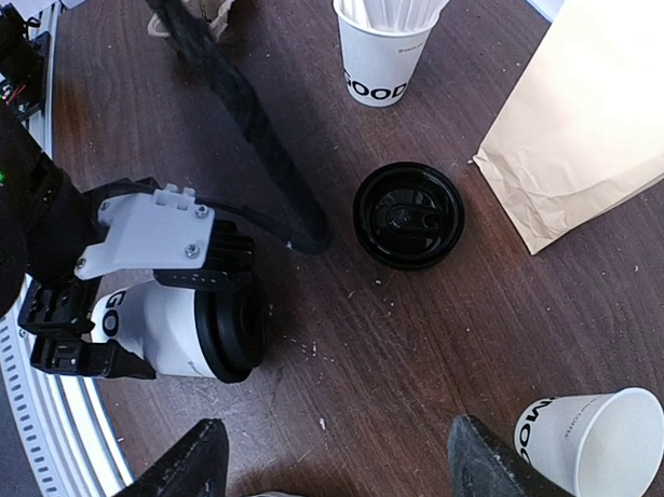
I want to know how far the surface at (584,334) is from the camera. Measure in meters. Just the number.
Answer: 0.285
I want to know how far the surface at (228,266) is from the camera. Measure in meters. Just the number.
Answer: 0.173
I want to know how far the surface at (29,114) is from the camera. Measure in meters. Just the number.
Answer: 0.361
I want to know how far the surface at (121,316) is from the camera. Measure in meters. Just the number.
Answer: 0.226
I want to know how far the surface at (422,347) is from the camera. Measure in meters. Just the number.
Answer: 0.286
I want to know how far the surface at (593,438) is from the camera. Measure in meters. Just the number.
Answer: 0.163
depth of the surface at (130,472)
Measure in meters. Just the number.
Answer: 0.251
